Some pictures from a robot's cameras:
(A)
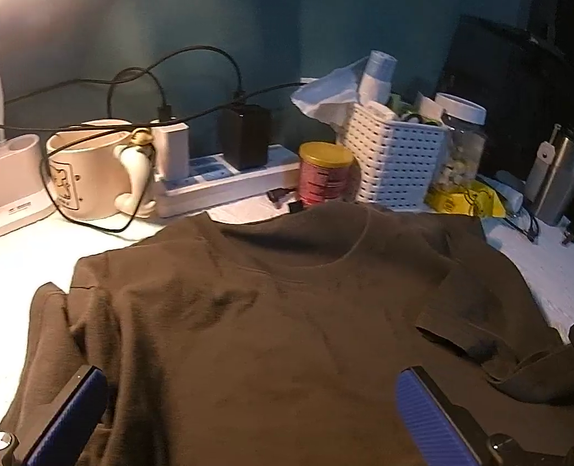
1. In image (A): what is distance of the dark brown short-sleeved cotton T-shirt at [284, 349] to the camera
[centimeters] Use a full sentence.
The dark brown short-sleeved cotton T-shirt at [284, 349] sits 21.5 centimetres from the camera.
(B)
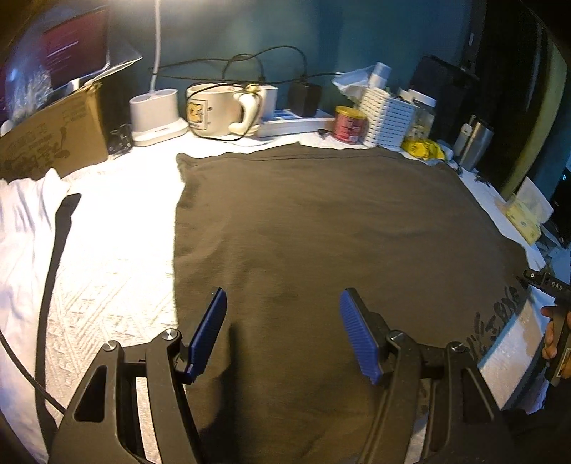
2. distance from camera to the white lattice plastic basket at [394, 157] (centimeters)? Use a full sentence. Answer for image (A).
Looking through the camera, the white lattice plastic basket at [394, 157] is about 33.3 centimetres away.
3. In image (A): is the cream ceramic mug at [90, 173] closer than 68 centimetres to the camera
yes
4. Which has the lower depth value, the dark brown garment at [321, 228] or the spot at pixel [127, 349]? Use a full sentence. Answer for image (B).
Between the dark brown garment at [321, 228] and the spot at pixel [127, 349], the one closer to the camera is the spot at pixel [127, 349].
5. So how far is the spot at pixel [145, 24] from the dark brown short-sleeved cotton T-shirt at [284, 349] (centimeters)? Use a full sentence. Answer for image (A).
A string stretched from the spot at pixel [145, 24] to the dark brown short-sleeved cotton T-shirt at [284, 349] would measure 32.8 centimetres.
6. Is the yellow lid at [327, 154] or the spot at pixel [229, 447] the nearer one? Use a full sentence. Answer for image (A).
Of the yellow lid at [327, 154] and the spot at pixel [229, 447], the lower depth value goes to the spot at pixel [229, 447].
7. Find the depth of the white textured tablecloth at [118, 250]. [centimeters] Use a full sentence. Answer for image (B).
The white textured tablecloth at [118, 250] has a depth from the camera of 16.1 centimetres.
